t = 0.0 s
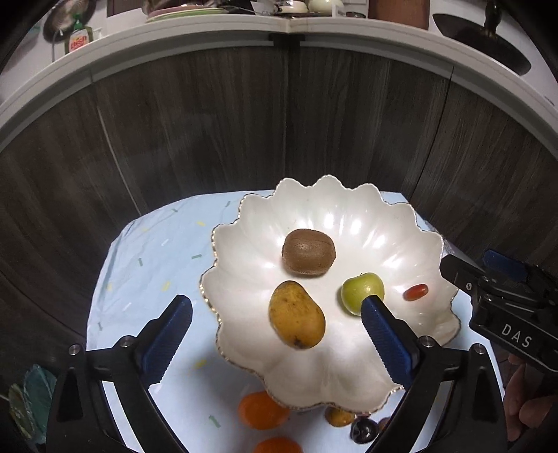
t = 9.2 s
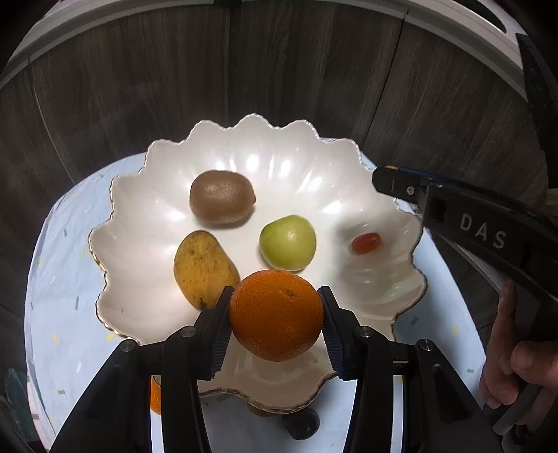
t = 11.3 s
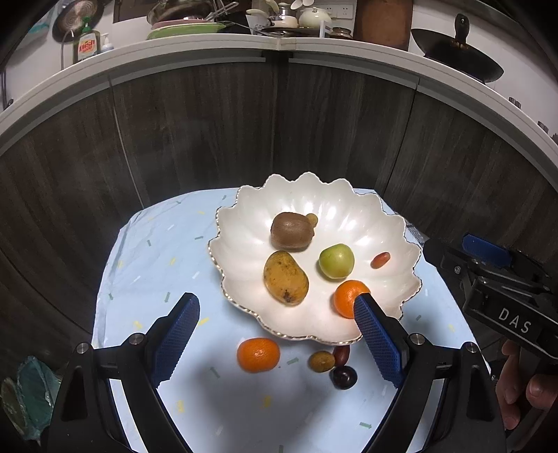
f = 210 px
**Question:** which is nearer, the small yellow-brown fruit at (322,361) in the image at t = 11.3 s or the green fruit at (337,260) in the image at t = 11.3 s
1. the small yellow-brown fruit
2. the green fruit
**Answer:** 1

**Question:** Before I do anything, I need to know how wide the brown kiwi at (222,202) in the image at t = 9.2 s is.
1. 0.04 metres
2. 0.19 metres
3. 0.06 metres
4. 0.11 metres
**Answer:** 3

